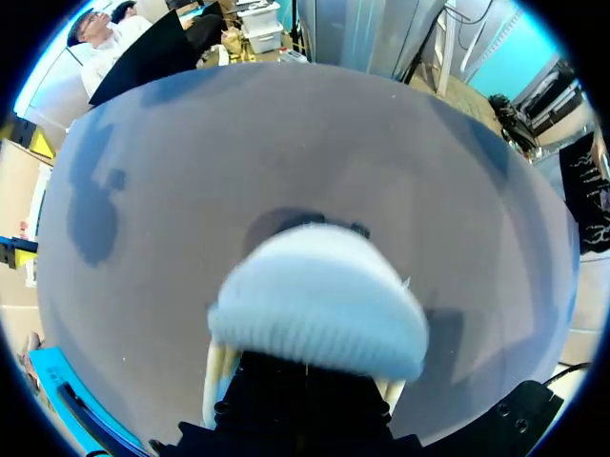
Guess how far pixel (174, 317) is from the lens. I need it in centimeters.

13.9 cm.

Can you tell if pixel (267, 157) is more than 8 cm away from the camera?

Yes.

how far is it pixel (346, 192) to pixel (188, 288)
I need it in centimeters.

14.9 cm.

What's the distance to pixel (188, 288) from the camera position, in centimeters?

14.3 cm.

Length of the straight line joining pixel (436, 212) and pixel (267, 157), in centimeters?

15.1 cm.

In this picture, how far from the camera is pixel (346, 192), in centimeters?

15.0 cm.

